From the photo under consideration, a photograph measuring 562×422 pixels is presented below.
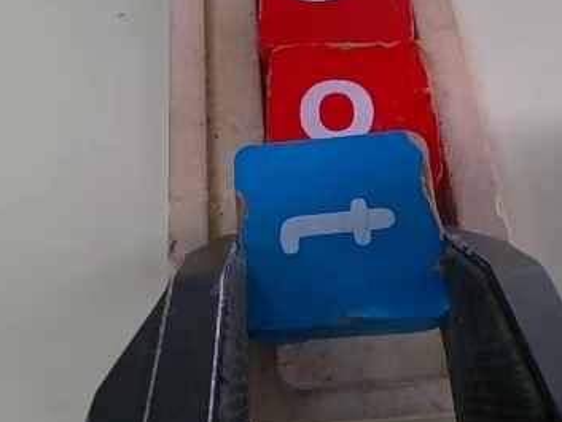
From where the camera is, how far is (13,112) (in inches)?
5.26

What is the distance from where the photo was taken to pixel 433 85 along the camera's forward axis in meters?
0.127

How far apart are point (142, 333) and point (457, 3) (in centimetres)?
11.0

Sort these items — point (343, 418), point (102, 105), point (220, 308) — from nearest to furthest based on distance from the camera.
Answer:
1. point (220, 308)
2. point (343, 418)
3. point (102, 105)

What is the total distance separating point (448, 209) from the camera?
115mm

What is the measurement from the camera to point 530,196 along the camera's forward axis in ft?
0.396

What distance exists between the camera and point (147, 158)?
127 millimetres

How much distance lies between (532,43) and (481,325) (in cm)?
8.5

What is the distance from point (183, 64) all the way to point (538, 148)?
75mm

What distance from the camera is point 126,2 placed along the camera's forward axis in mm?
145

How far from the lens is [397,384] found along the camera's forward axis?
0.337ft

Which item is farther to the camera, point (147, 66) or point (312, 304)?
point (147, 66)

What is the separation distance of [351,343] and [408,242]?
2.3 cm

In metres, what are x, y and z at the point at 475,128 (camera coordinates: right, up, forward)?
(0.038, 0.016, 0.122)

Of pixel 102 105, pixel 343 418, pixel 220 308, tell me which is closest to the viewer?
pixel 220 308

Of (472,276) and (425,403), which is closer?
(472,276)

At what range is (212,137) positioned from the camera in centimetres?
12.4

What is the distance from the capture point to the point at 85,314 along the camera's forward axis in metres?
0.114

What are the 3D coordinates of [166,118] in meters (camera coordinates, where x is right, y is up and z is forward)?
(-0.024, 0.019, 0.130)

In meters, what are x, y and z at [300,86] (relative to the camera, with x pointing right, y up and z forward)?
(0.004, 0.023, 0.116)

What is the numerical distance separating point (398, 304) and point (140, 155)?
6.4 cm

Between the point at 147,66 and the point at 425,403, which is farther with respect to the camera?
the point at 147,66

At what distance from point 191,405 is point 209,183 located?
0.064 meters
